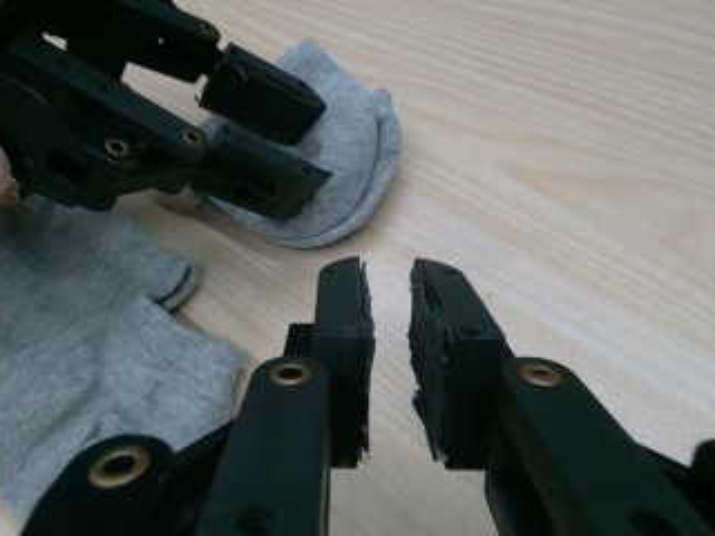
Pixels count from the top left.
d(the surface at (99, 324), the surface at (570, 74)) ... 22.1 cm
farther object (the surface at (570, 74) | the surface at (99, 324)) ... The surface at (570, 74)
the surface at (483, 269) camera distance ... 16.7 cm
